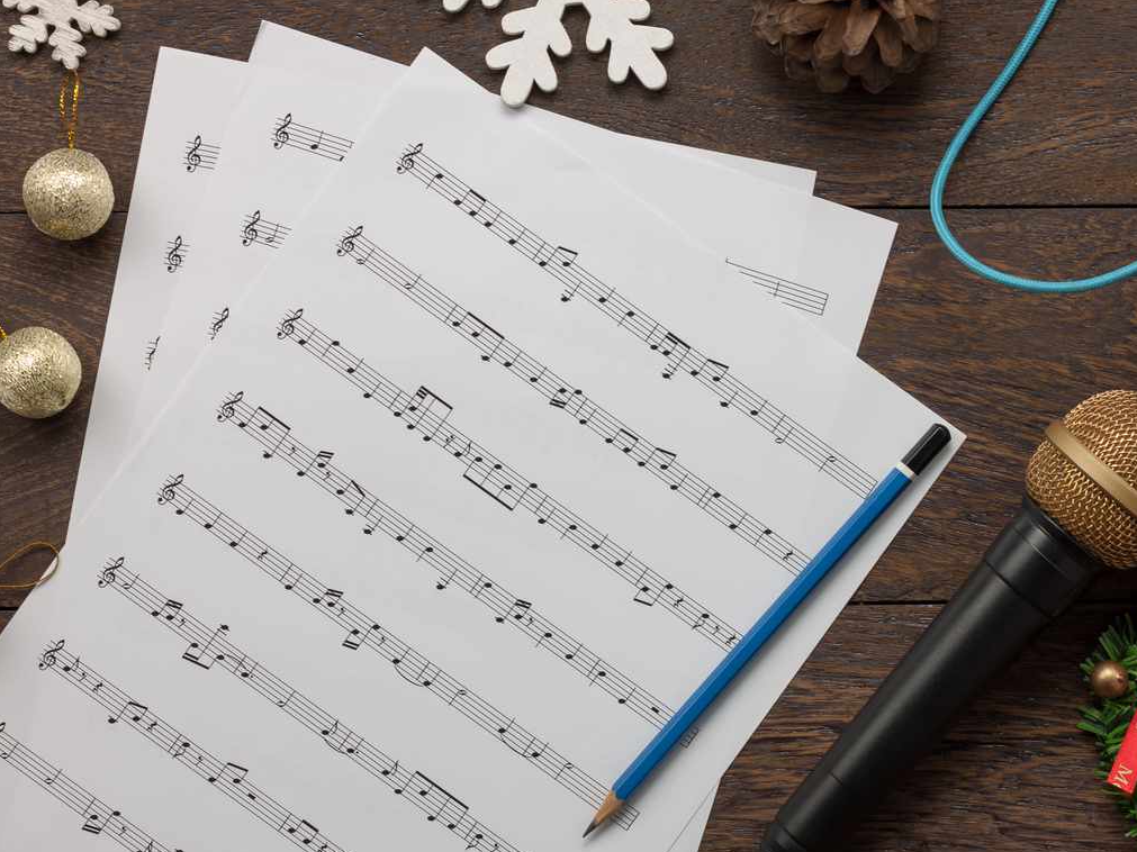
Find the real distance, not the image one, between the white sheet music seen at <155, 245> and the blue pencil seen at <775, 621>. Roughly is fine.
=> Looks like 233 mm.
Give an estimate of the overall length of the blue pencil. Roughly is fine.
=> Best guess, 171 mm.
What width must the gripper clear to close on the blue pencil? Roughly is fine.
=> I'd estimate 7 mm.
